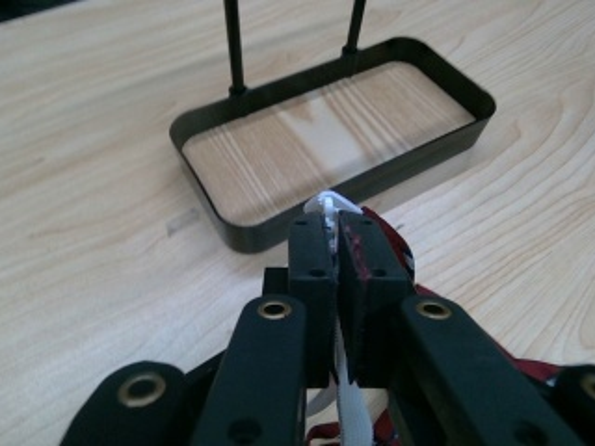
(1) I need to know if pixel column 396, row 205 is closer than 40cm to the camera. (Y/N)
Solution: Y.
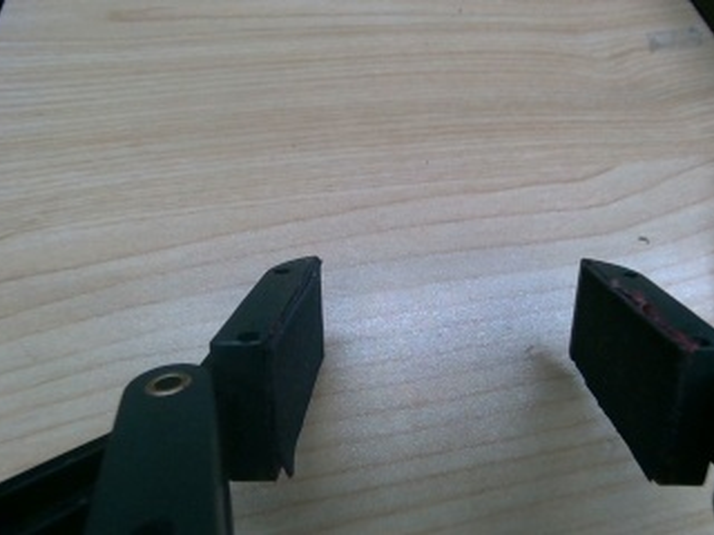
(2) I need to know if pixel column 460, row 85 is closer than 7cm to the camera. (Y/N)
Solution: N.
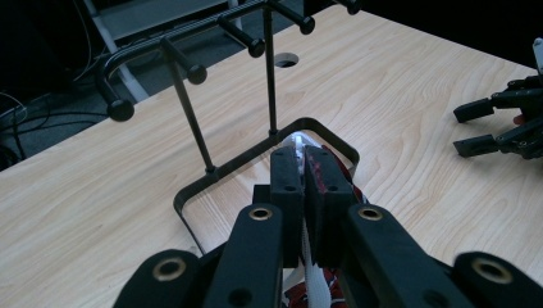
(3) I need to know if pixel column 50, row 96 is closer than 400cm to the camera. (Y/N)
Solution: Y.
